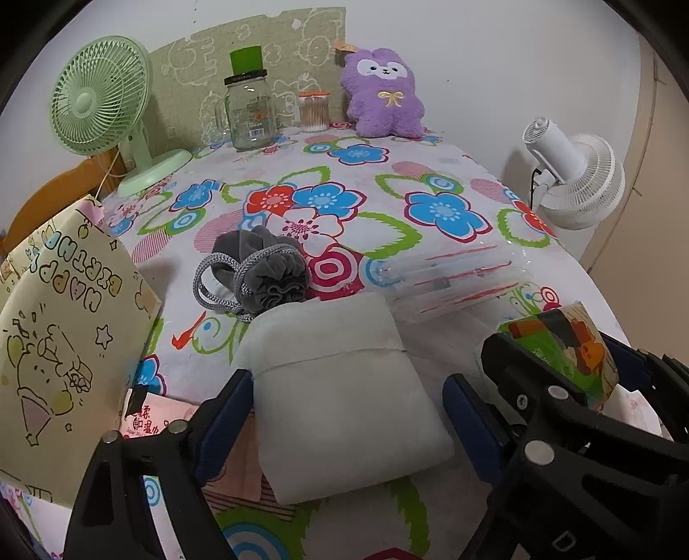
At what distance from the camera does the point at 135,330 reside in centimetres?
12.5

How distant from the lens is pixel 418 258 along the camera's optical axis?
0.178 m

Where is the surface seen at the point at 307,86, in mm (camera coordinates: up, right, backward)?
(439, -82, -406)

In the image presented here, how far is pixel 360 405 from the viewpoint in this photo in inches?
3.71

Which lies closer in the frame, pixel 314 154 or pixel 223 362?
pixel 223 362

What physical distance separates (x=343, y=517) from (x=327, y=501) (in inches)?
0.40

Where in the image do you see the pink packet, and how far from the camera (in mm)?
[150, 420], 97 mm

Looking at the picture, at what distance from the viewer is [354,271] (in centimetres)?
17.3

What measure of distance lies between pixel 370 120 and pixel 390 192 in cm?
22.2

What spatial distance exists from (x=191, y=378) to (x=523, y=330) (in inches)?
6.64

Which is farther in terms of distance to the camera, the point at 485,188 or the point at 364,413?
the point at 485,188

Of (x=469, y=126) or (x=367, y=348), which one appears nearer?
(x=367, y=348)

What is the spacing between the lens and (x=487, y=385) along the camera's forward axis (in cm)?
11.8

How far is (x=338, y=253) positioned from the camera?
0.183 m

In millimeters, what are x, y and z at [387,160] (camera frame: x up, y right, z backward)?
(179, 51, -302)

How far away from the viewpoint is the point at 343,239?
19.6cm

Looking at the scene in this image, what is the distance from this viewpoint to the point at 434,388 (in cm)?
12.0

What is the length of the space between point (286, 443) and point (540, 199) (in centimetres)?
71.1
